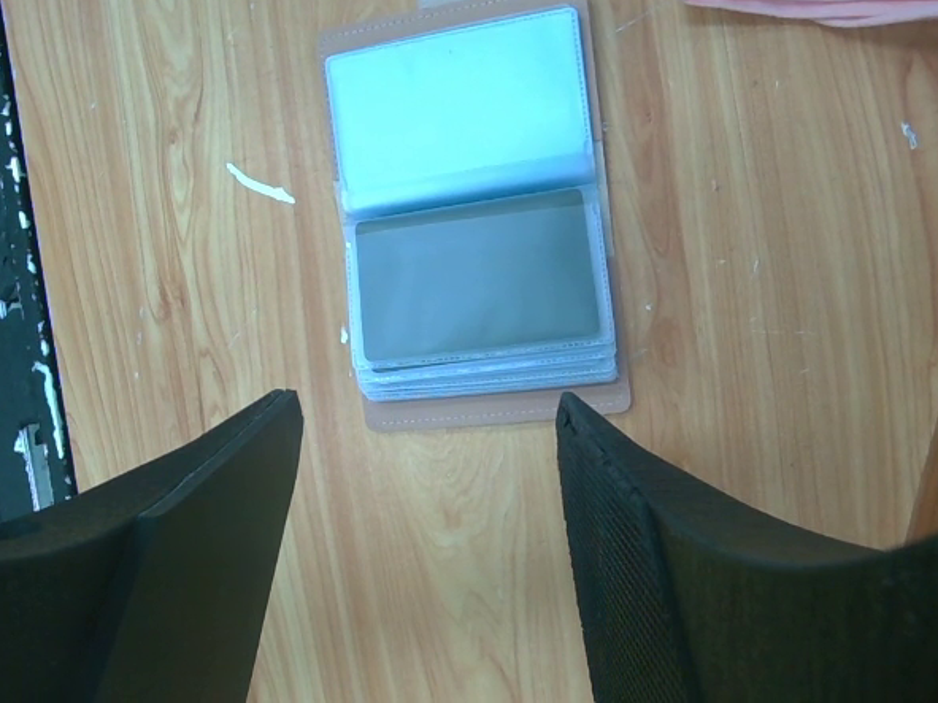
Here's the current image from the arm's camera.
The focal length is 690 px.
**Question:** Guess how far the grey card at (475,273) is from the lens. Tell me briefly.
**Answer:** The estimated depth of the grey card at (475,273) from the camera is 24.7 centimetres.

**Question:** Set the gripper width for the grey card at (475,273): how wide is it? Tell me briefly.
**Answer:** The real width of the grey card at (475,273) is roughly 5.5 centimetres.

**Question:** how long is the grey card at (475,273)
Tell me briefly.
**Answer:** The estimate for the length of the grey card at (475,273) is 8.7 centimetres.

